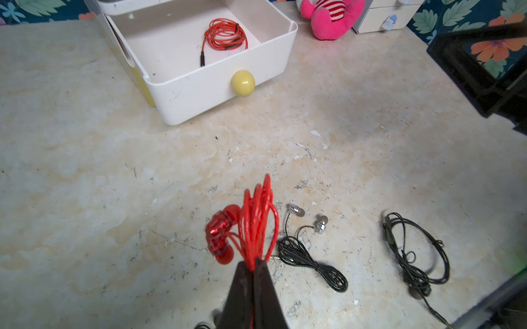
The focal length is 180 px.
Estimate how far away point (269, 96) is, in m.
0.36
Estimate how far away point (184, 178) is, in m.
0.27
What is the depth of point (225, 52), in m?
0.31
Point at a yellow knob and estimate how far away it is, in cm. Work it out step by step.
Position in the image: (242, 82)
Edges: (231, 83), (255, 83)
Span in the image = 255 - 231 = 24 px
Real span ≈ 3.0 cm
Distance = focal length × real span / span in the image = 180 × 3.0 / 24 = 22.5 cm
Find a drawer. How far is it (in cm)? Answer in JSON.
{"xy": [376, 16], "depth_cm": 47.8}
